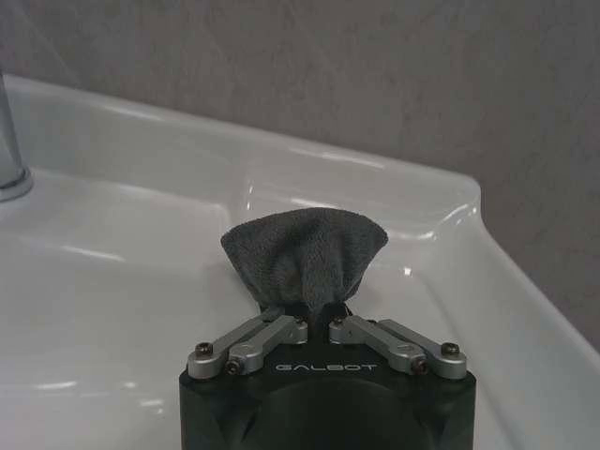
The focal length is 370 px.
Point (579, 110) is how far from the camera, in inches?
approximately 13.4in

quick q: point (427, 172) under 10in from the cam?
no

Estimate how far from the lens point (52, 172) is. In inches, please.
approximately 12.0in

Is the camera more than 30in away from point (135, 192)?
no

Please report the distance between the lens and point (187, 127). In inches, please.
approximately 11.9in

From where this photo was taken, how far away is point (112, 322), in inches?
approximately 8.5in

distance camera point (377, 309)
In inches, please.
approximately 10.9in

